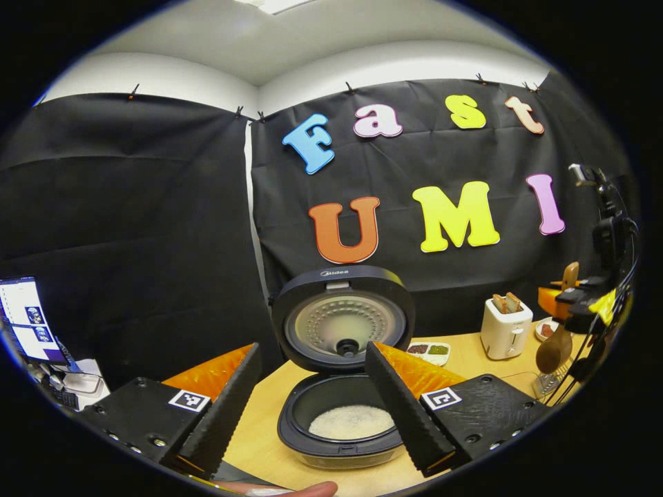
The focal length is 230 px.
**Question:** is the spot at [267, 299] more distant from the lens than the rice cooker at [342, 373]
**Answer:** Yes

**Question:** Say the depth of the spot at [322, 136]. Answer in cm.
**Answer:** About 93.5cm.

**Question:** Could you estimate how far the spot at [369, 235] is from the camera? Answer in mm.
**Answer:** The spot at [369, 235] sits about 865mm away.

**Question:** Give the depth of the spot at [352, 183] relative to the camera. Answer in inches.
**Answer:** Estimated at 35.3in.

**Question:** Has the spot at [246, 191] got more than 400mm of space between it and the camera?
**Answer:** Yes

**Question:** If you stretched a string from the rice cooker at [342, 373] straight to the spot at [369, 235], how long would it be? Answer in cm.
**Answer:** It's about 63.1cm.

